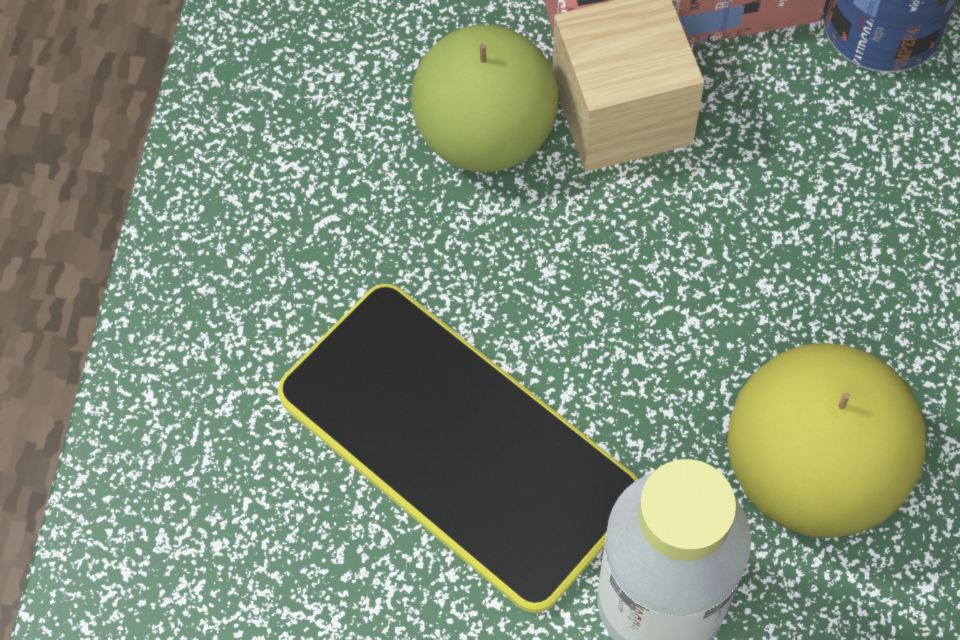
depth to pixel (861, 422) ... 58.5cm
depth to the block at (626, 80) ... 66.8cm
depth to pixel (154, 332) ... 67.9cm
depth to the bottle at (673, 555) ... 52.7cm
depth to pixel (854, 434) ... 58.3cm
